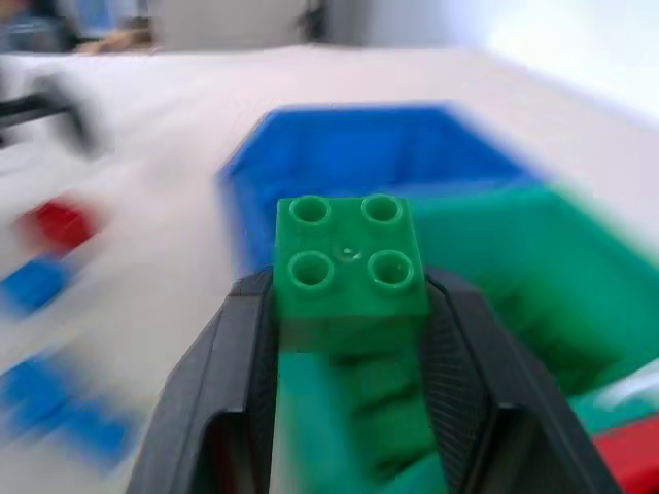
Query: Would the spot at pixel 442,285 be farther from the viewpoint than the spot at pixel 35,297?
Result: no
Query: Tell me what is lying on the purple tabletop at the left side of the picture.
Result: The tabletop is whitish rather than purple, and blurry red and blue blocks are lying on it at the left.
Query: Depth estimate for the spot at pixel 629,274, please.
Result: 0.187 m
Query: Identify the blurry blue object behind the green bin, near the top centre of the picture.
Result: It is a blue open-topped bin or container.
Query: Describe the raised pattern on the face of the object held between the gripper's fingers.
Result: It has four round, hollow-looking studs arranged in a square, with a small round mark in the middle.
